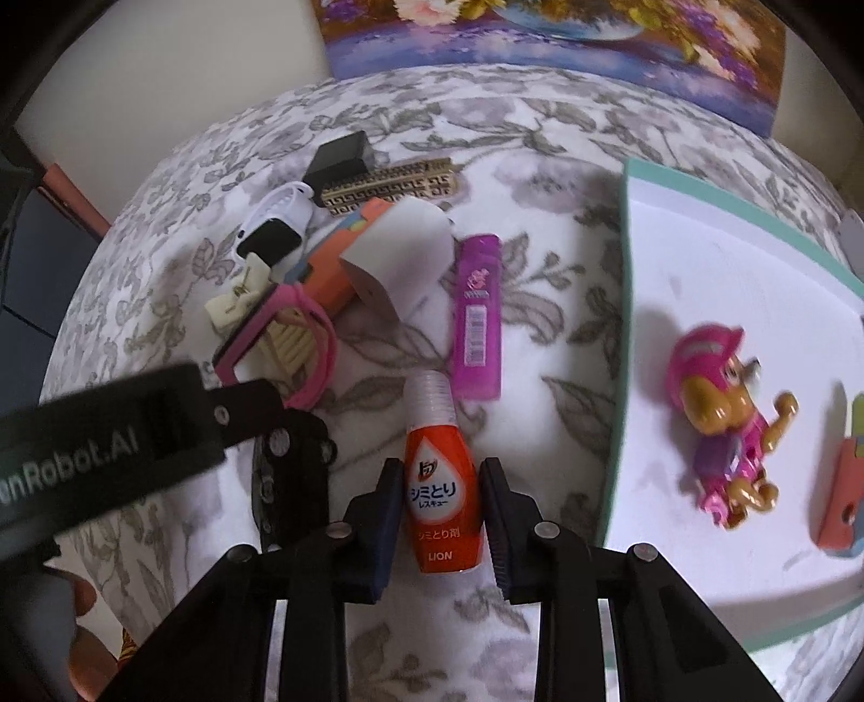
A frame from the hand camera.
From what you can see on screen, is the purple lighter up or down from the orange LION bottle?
up

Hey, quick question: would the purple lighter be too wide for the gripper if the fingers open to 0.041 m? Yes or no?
no

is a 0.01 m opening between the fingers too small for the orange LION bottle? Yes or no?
yes

